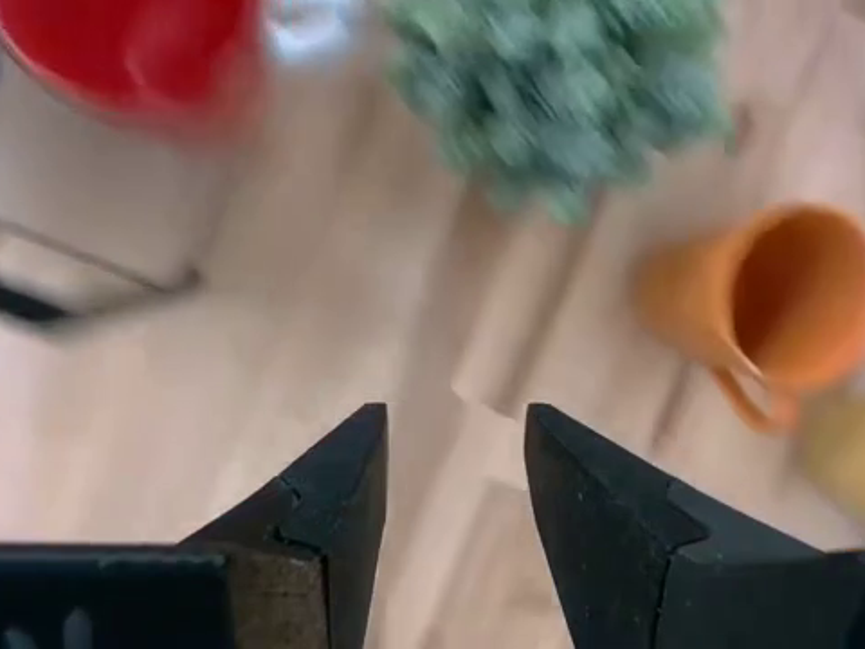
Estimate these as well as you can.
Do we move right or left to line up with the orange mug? Right.
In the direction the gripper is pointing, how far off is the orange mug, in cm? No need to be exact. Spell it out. Twenty-four centimetres.
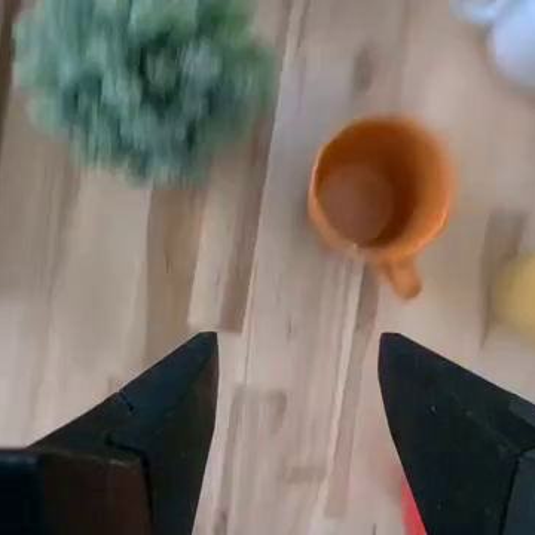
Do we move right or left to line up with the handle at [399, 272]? Right.
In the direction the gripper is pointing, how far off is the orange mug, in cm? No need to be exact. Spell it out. Twenty-eight centimetres.
